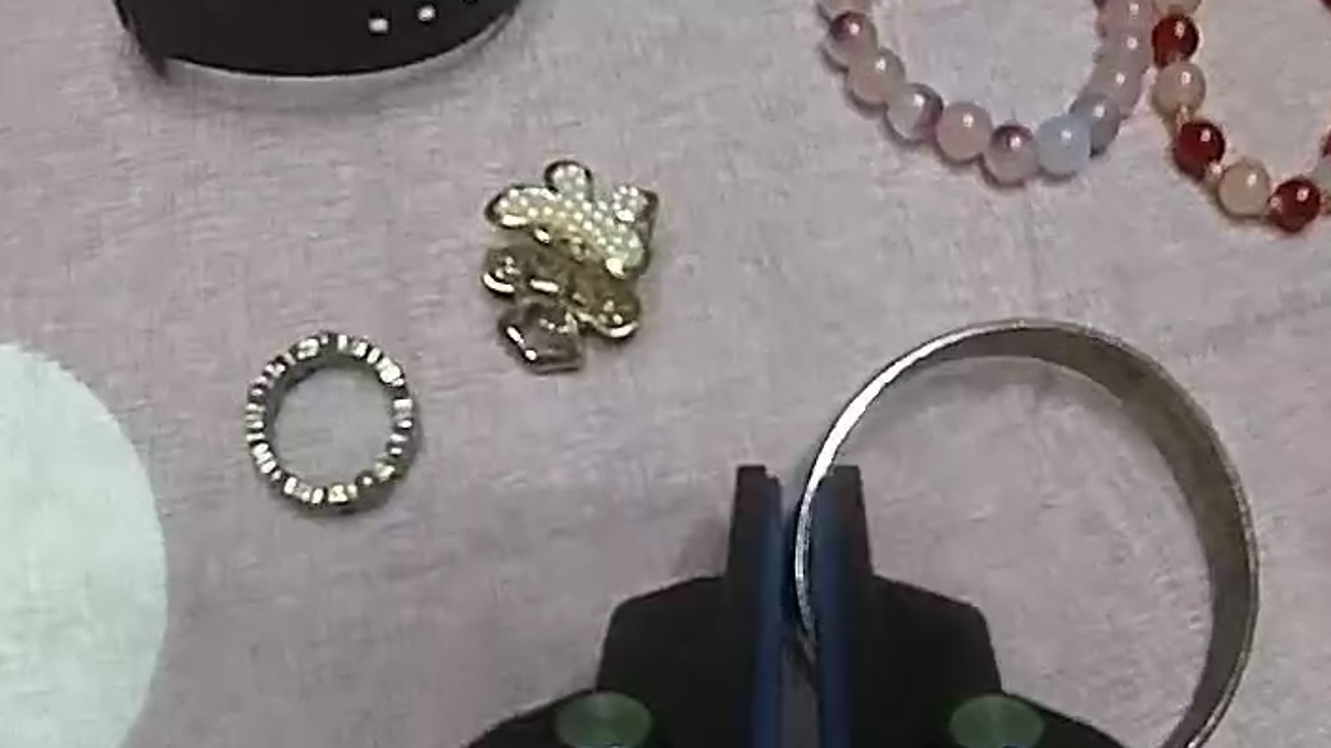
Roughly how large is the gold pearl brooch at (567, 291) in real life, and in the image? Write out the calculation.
Actual span ≈ 2.6 cm
Edges: (564, 372), (572, 160)
Span in the image = √((572 − 564)² + (372 − 160)²) = 212 px
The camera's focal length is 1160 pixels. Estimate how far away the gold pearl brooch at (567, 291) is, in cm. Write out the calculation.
Distance from the camera = focal length × actual span / span in the image = 1160 × 2.6 / 212 = 14.2 cm
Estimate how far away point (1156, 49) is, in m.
0.178
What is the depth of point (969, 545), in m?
0.136
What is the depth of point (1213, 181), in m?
0.168
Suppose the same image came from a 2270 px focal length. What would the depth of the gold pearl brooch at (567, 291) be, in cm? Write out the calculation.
Distance from the camera = focal length × actual span / span in the image = 2270 × 2.6 / 212 = 27.8 cm
